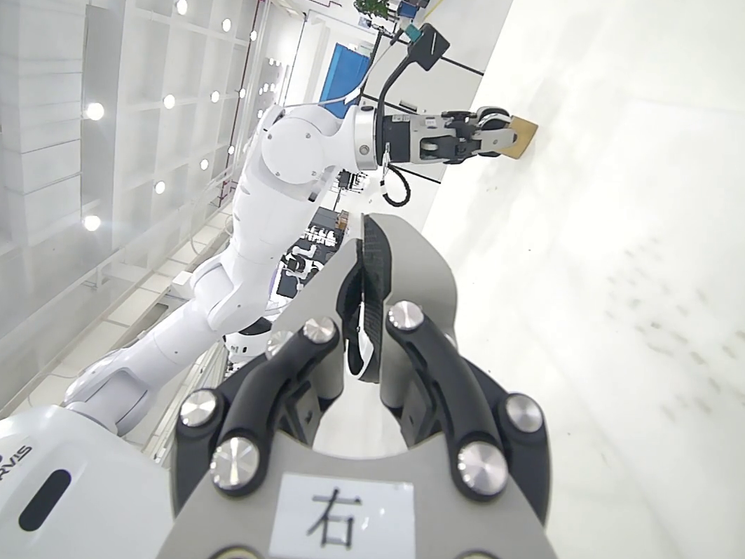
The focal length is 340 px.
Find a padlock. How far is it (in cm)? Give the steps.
Position in the image: (520, 136)
Opposite edges: (509, 157), (525, 120)
Apparent size = √((525 − 509)² + (157 − 120)²) = 40 px
Actual size ≈ 4.4 cm
Distance from the camera = focal length × actual size ÷ apparent size = 340 × 4.4 ÷ 40 = 37.4 cm
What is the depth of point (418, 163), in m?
0.39
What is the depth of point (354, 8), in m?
6.03
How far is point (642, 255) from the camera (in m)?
0.21
